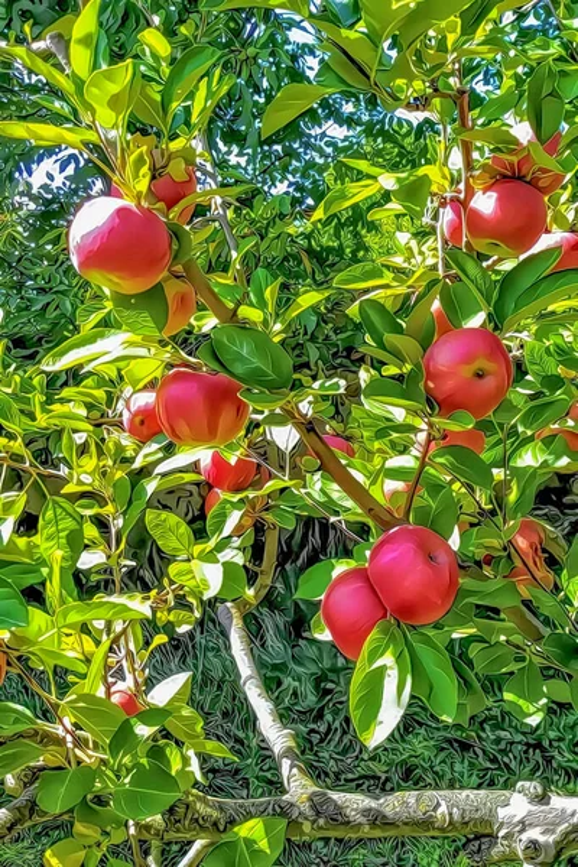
[request] open gripper how much for the leaf at x=380, y=685? Measure in cm. Leave out the unit.
[reply] 4.1
[request] Determine whether the apple at x=119, y=244 is wider than 20 centimetres. (Y/N)
[reply] N
[request] Would the red apple in shade at x=413, y=574 go between two walls 10 centimetres apart? (Y/N)
[reply] Y
[request] how long the leaf at x=380, y=685 in real life
Measure in cm. Leave out the unit.
[reply] 8.8
[request] Depth estimate for the leaf at x=380, y=685, please. Measure in cm. Leave out the unit.
[reply] 90.9
